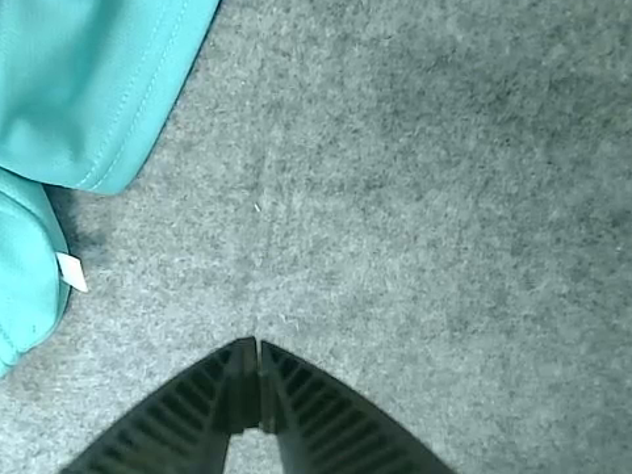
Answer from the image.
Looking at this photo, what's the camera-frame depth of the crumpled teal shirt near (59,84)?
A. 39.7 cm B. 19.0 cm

B. 19.0 cm

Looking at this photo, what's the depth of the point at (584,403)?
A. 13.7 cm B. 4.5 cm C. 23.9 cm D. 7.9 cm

C. 23.9 cm

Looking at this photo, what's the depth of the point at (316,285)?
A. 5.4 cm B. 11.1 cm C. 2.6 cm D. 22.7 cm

D. 22.7 cm

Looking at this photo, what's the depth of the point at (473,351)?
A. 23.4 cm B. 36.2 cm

A. 23.4 cm

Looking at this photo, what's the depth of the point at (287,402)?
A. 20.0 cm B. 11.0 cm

B. 11.0 cm

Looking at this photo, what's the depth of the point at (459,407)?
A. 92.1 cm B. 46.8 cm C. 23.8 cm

C. 23.8 cm

